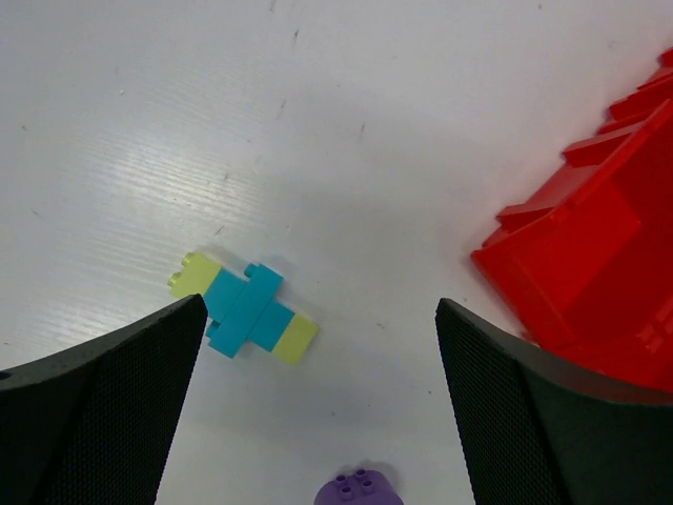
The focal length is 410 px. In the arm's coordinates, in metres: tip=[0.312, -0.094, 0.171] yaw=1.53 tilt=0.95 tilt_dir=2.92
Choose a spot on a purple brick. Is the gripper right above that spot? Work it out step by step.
Purple brick: at (363, 488)
Spot straight below the gripper: (279, 289)
Offset right in the picture ≈ 0.064 m
Offset up in the picture ≈ -0.145 m
Picture right, in the arm's axes = (cos(yaw), sin(yaw)) = (cos(1.53), sin(1.53)) = (0.041, 0.999)
Picture up, in the arm's axes = (-sin(yaw), cos(yaw)) = (-0.999, 0.041)
Move = offset right · picture right + offset up · picture up = 0.064 · (0.041, 0.999) + (-0.145) · (-0.999, 0.041) = (0.147, 0.058) m
New position = tip + move = (0.312, -0.094) + (0.147, 0.058) = (0.459, -0.036) m
Distance to move = √(0.147² + 0.058²) = 0.158 m
Lined up (within 0.02 m)? 0.158 ≥ 0.02, so no
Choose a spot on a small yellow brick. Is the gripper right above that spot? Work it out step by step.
Small yellow brick: at (200, 273)
Spot straight below the gripper: (279, 289)
Offset right in the picture ≈ -0.051 m
Offset up in the picture ≈ 0.010 m
Picture right, in the arm's axes = (cos(yaw), sin(yaw)) = (cos(1.53), sin(1.53)) = (0.041, 0.999)
Picture up, in the arm's axes = (-sin(yaw), cos(yaw)) = (-0.999, 0.041)
Move = offset right · picture right + offset up · picture up = -0.051 · (0.041, 0.999) + 0.010 · (-0.999, 0.041) = (-0.012, -0.051) m
New position = tip + move = (0.312, -0.094) + (-0.012, -0.051) = (0.300, -0.145) m
Distance to move = √((-0.012)² + (-0.051)²) = 0.052 m
Lined up (within 0.02 m)? 0.052 ≥ 0.02, so no
